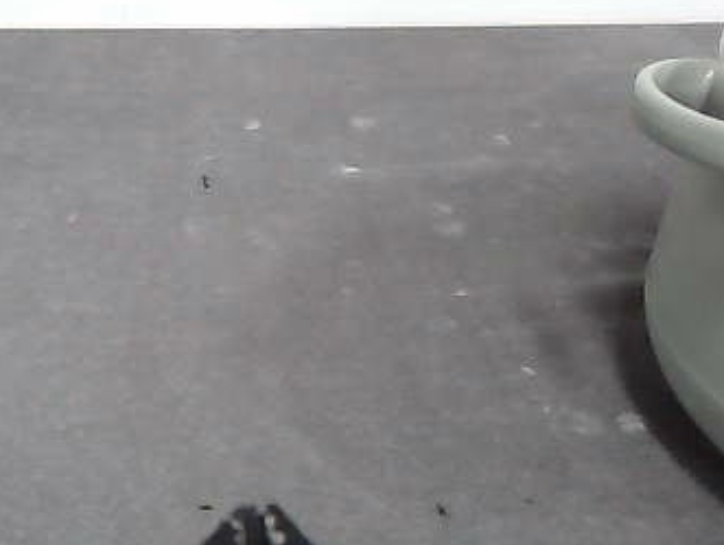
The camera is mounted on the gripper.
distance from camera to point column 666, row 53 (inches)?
29.0
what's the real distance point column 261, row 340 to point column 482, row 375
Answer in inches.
3.4
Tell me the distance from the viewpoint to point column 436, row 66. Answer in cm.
69.4
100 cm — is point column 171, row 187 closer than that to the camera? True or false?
True.
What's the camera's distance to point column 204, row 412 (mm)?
350
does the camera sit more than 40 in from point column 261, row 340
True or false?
False.
